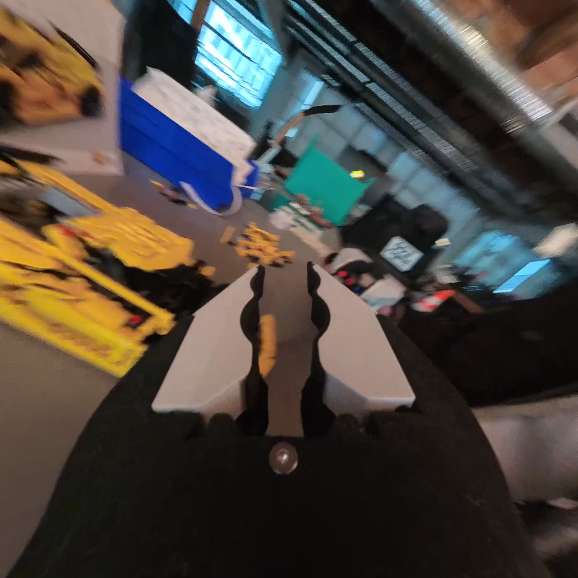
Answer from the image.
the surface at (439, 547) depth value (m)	0.039
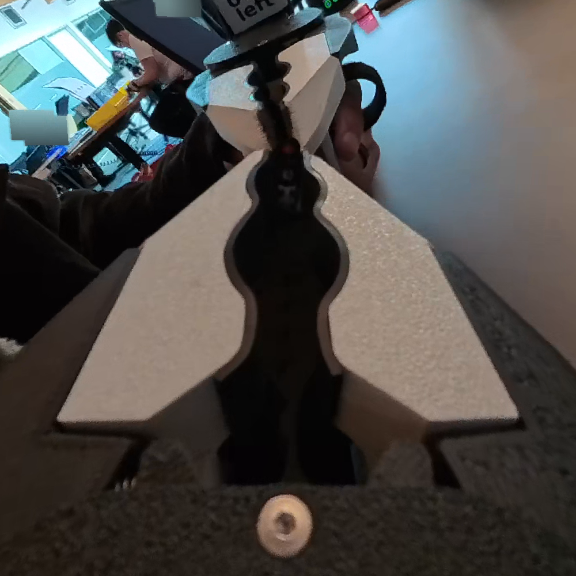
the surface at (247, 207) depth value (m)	0.106
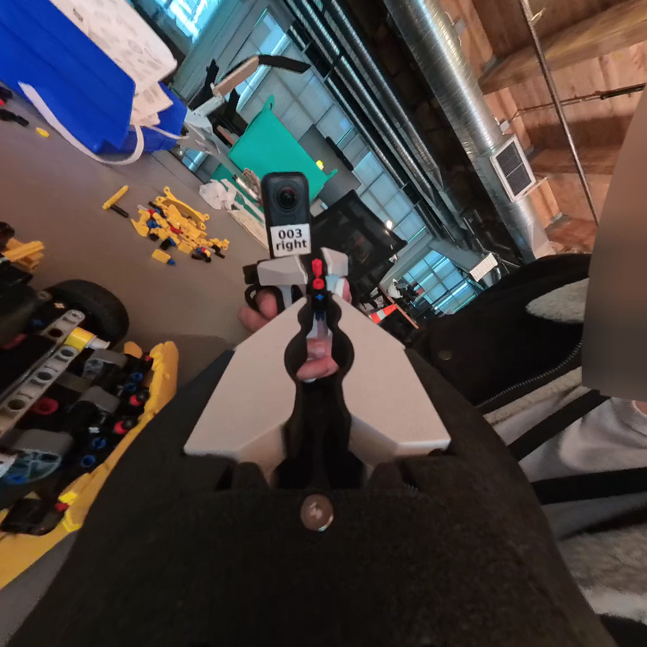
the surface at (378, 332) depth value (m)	0.104
